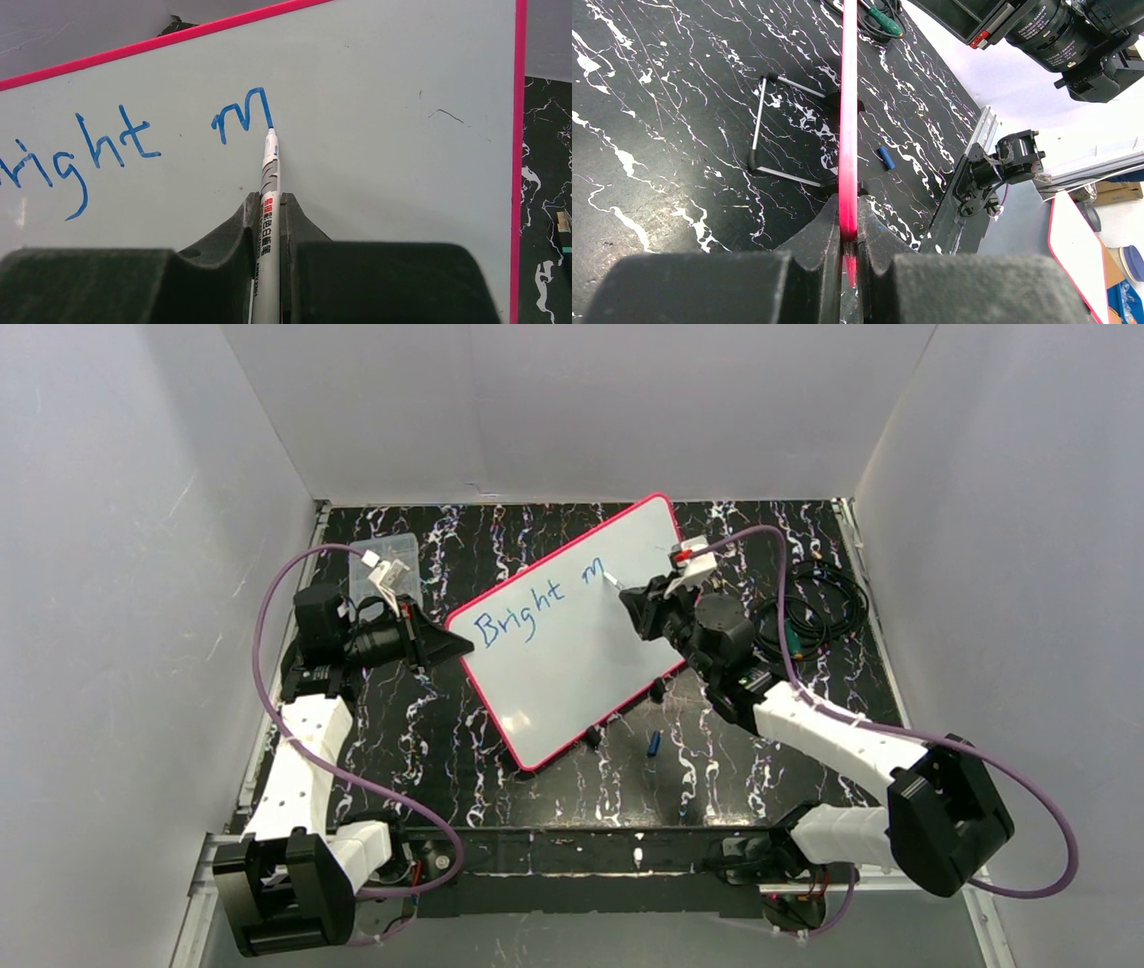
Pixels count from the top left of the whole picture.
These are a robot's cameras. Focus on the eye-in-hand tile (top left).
<question>Camera-to-marker near <271, 155> range? Use cm. Digits only.</question>
<answer>16.7</answer>
<question>Quick one: the surface at <193, 66> nearer the lens than the surface at <551, 295>? True or false?</question>
<answer>True</answer>
<question>In this picture, how far from the camera is the whiteboard near <376, 134>? Use cm. Digits only.</question>
<answer>18.2</answer>
<question>Is the surface at <32, 134> more distant from the camera than 8.1 centimeters? True or false?</question>
<answer>True</answer>
<question>How much farther than the surface at <390, 82> is the surface at <8, 203> from the camera? Use cm. Digits only.</question>
<answer>3.6</answer>
